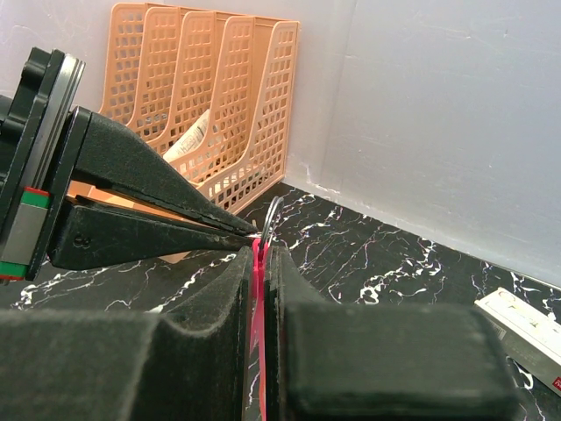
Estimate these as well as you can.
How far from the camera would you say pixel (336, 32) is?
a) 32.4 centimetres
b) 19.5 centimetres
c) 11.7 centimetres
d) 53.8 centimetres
d
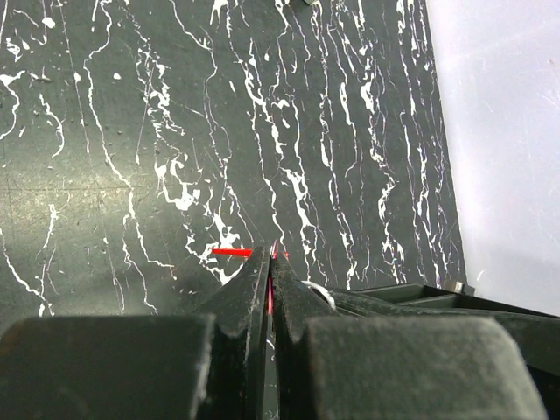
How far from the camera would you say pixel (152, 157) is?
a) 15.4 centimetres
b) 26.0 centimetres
b
